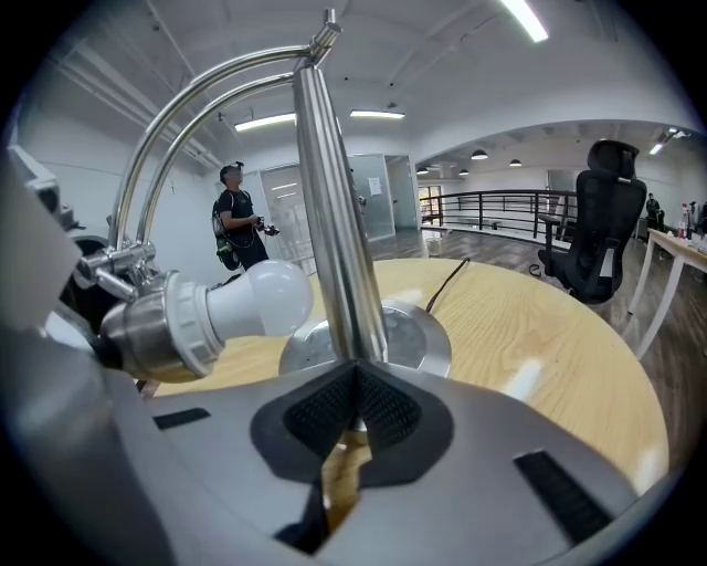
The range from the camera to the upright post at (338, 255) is 4 in.
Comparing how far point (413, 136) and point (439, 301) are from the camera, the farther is point (413, 136).
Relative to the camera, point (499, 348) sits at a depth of 5 in.
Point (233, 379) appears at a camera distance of 6 in.
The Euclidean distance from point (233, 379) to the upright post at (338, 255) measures 7 in.
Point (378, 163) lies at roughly 159 in from the camera.
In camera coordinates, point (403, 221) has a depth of 204 in.
